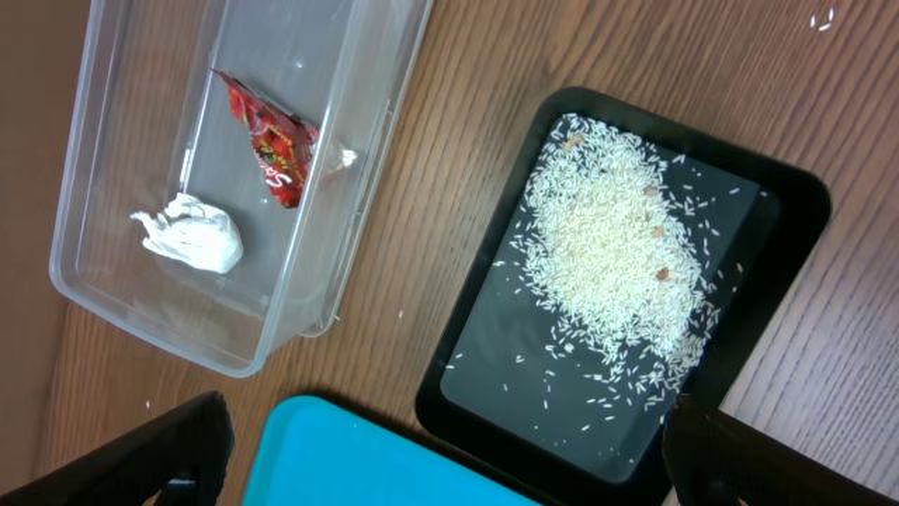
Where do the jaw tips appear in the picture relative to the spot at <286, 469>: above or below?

Above

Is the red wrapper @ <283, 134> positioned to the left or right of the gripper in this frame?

Left

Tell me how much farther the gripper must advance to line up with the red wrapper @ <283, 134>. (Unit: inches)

10.9 inches

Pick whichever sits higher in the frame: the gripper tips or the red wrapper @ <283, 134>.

The red wrapper @ <283, 134>

